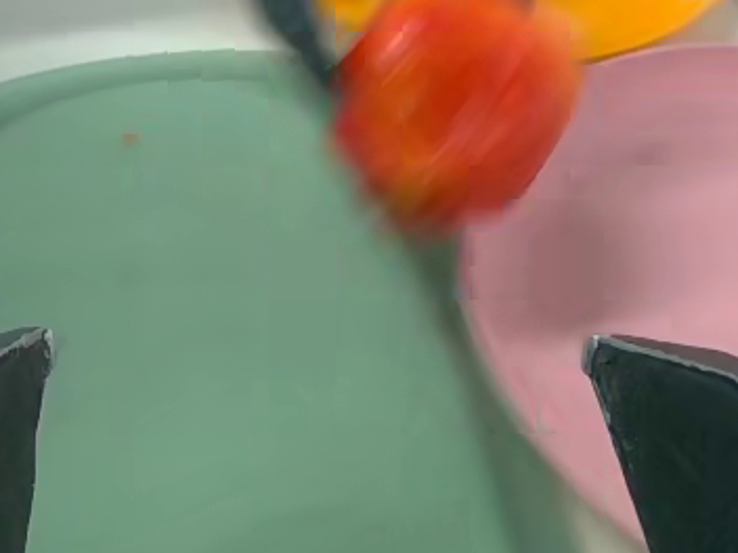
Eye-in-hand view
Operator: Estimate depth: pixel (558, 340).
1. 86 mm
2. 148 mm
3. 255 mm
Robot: 3.
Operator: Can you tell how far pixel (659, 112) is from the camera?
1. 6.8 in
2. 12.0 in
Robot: 2.
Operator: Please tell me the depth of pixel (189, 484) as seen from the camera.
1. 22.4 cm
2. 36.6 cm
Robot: 1.
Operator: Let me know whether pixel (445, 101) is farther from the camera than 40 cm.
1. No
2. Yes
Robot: 1.
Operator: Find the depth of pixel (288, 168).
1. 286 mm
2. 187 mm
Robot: 1.
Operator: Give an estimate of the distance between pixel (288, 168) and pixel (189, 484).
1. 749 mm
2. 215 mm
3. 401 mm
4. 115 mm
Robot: 4.
